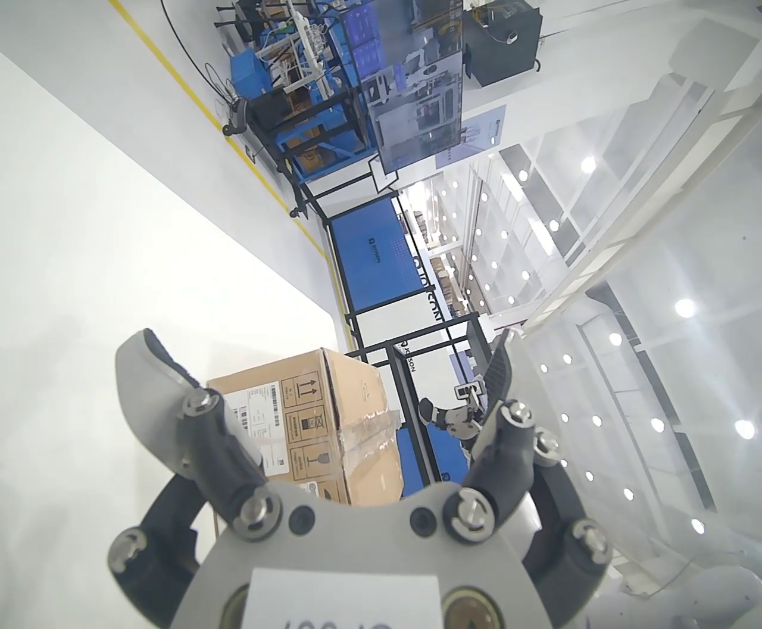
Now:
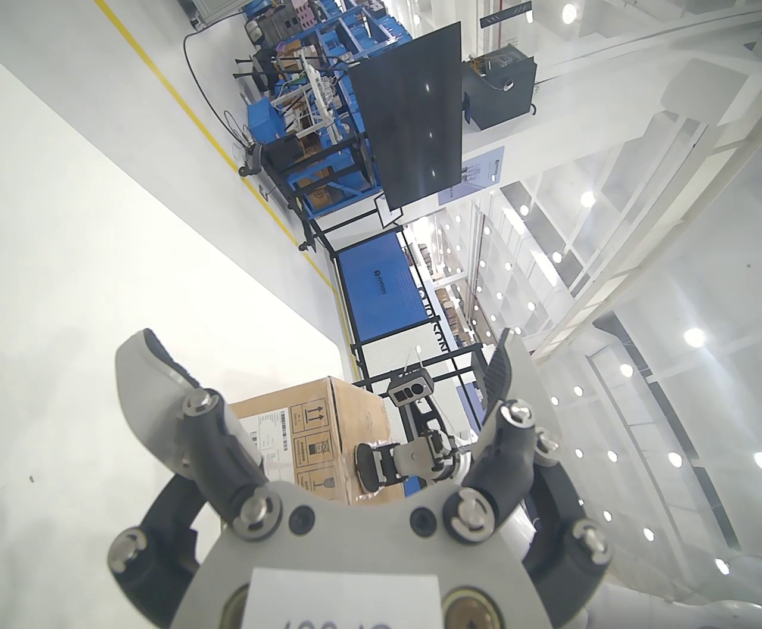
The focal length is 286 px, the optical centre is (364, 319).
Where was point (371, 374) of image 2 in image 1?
[366, 344]
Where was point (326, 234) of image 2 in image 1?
[318, 200]
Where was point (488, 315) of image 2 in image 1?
[482, 285]
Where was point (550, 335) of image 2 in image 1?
[543, 304]
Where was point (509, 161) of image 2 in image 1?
[510, 122]
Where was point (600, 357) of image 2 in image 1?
[590, 326]
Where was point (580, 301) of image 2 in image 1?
[574, 270]
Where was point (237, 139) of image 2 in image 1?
[219, 94]
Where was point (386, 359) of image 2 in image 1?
[380, 329]
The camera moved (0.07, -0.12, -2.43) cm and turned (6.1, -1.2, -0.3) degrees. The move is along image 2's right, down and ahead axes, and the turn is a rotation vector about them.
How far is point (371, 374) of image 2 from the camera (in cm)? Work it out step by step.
Match in image 1: (366, 344)
Lens distortion: small
Corrected for the turn = (366, 344) rotated by (-6.1, 1.2, 0.3) degrees = (372, 375)
Shift in x = 372 - 371 = 1 px, too small to triangulate
Depth ~ 347.3 cm
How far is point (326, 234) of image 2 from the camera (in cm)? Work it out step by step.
Match in image 1: (318, 200)
Lens distortion: small
Corrected for the turn = (318, 200) rotated by (-6.1, 1.2, 0.3) degrees = (326, 234)
Shift in x = 326 - 326 = 0 px, too small to triangulate
Depth ~ 400.8 cm
